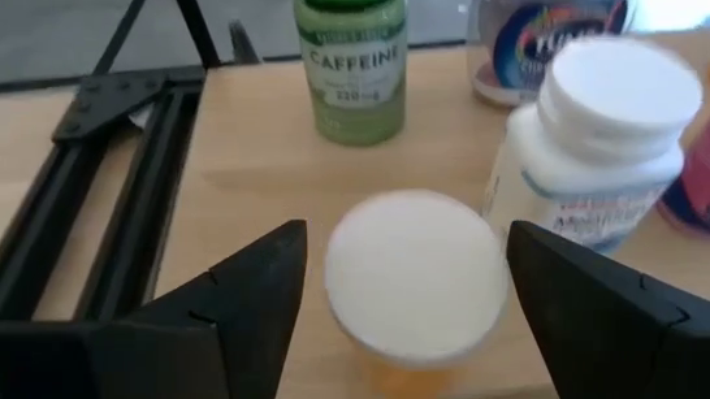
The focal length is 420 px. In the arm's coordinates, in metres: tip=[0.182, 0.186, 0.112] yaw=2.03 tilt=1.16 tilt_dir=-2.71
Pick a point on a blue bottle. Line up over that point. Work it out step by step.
Blue bottle: pixel (557, 13)
Where the gripper would land: (406, 245)
Gap right in the image ≈ 0.070 m
Gap up in the image ≈ 0.110 m
Image right, in the arm's axes = (cos(yaw), sin(yaw)) = (cos(2.03), sin(2.03)) = (-0.443, 0.896)
Image up, in the arm's axes = (-sin(yaw), cos(yaw)) = (-0.896, -0.443)
Move = gap right × image right + gap up × image up = 0.070 × (-0.443, 0.896) + 0.110 × (-0.896, -0.443) = (-0.130, 0.014) m
Goal = tip + move = (0.182, 0.186) + (-0.130, 0.014) = (0.052, 0.200) m
Distance to move = √((-0.130)² + 0.014²) = 0.131 m
Lined up before the move (within 0.02 m)? 0.131 ≥ 0.02, so no
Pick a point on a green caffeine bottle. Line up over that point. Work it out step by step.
Green caffeine bottle: pixel (350, 31)
Where the gripper would land: (406, 245)
Gap right in the image ≈ -0.017 m
Gap up in the image ≈ 0.085 m
Image right, in the arm's axes = (cos(yaw), sin(yaw)) = (cos(2.03), sin(2.03)) = (-0.443, 0.896)
Image up, in the arm's axes = (-sin(yaw), cos(yaw)) = (-0.896, -0.443)
Move = gap right × image right + gap up × image up = -0.017 × (-0.443, 0.896) + 0.085 × (-0.896, -0.443) = (-0.069, -0.053) m
Goal = tip + move = (0.182, 0.186) + (-0.069, -0.053) = (0.113, 0.133) m
Distance to move = √((-0.069)² + (-0.053)²) = 0.087 m
Lined up before the move (within 0.02 m)? 0.087 ≥ 0.02, so no
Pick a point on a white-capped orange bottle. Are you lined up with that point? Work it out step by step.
White-capped orange bottle: pixel (415, 276)
Where the gripper would land: (406, 245)
Gap right in the image ≈ 0.001 m
Gap up in the image ≈ -0.011 m
Image right, in the arm's axes = (cos(yaw), sin(yaw)) = (cos(2.03), sin(2.03)) = (-0.443, 0.896)
Image up, in the arm's axes = (-sin(yaw), cos(yaw)) = (-0.896, -0.443)
Move = gap right × image right + gap up × image up = 0.001 × (-0.443, 0.896) + (-0.011) × (-0.896, -0.443) = (0.009, 0.006) m
Goal = tip + move = (0.182, 0.186) + (0.009, 0.006) = (0.191, 0.192) m
Distance to move = √(0.009² + 0.006²) = 0.011 m
Lined up (within 0.02 m)? 0.011 < 0.02, so yes
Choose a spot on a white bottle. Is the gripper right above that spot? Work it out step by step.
White bottle: pixel (598, 142)
Where the gripper would land: (406, 245)
Gap right in the image ≈ 0.051 m
Gap up in the image ≈ 0.020 m
Image right, in the arm's axes = (cos(yaw), sin(yaw)) = (cos(2.03), sin(2.03)) = (-0.443, 0.896)
Image up, in the arm's axes = (-sin(yaw), cos(yaw)) = (-0.896, -0.443)
Move = gap right × image right + gap up × image up = 0.051 × (-0.443, 0.896) + 0.020 × (-0.896, -0.443) = (-0.041, 0.037) m
Goal = tip + move = (0.182, 0.186) + (-0.041, 0.037) = (0.141, 0.223) m
Distance to move = √((-0.041)² + 0.037²) = 0.055 m
Lined up (within 0.02 m)? 0.055 ≥ 0.02, so no
